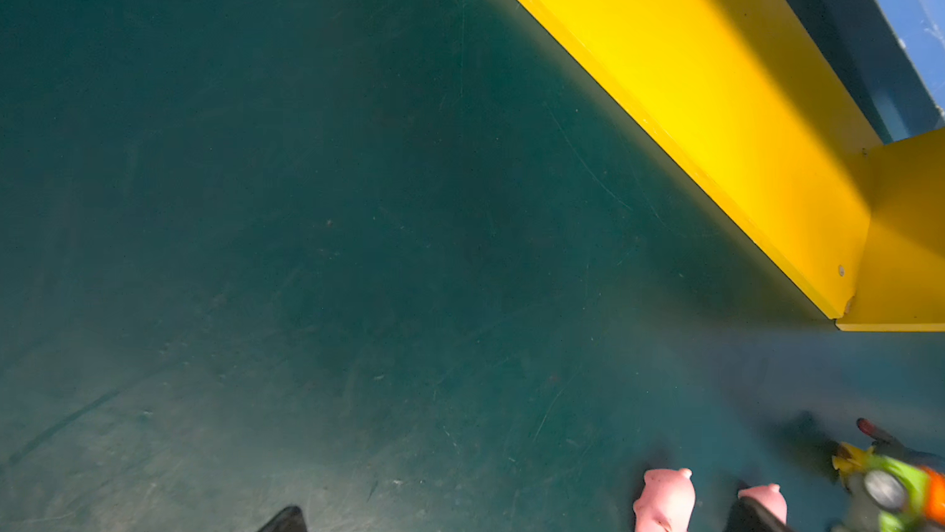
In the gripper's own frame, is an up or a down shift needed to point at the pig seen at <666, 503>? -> down
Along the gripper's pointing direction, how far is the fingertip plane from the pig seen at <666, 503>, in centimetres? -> 10.0
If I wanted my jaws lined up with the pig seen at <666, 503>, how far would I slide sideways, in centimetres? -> 8.9 right
